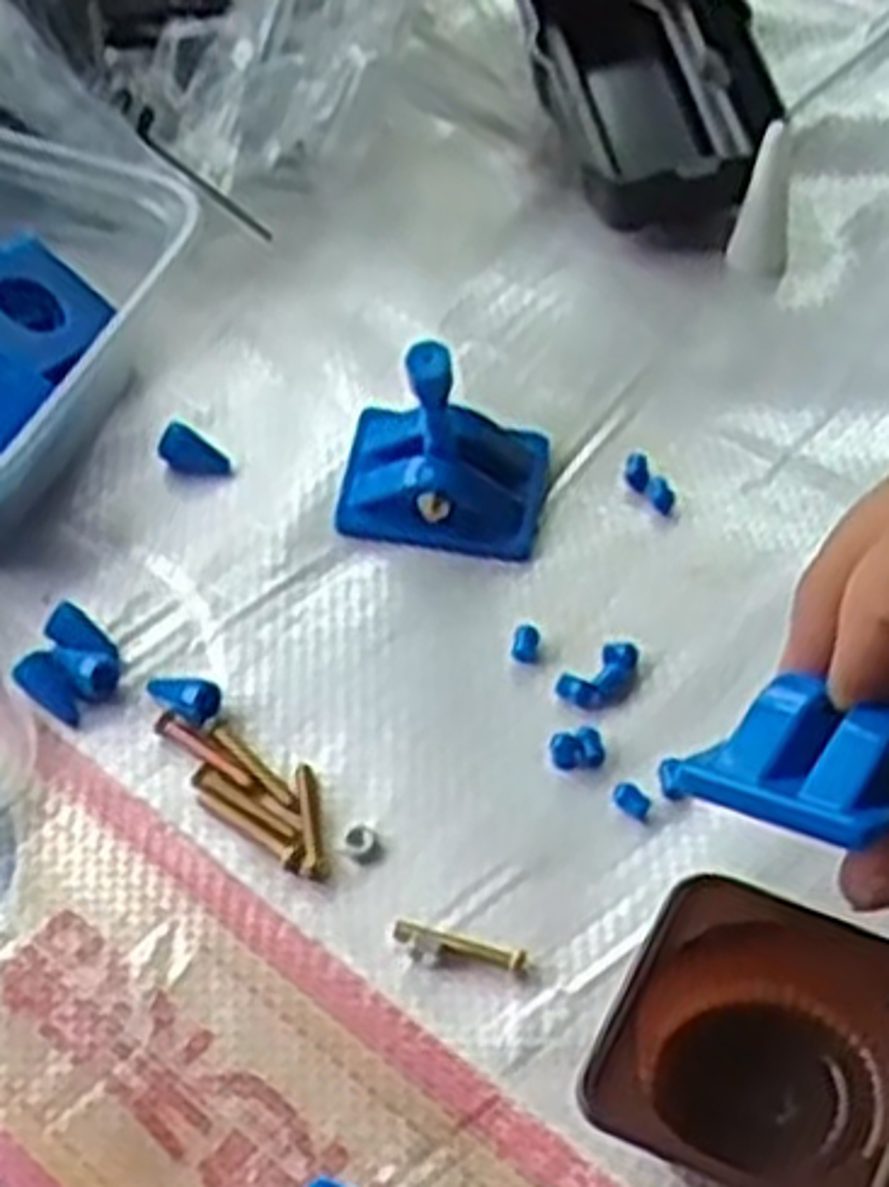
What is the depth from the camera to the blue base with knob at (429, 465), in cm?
37.9
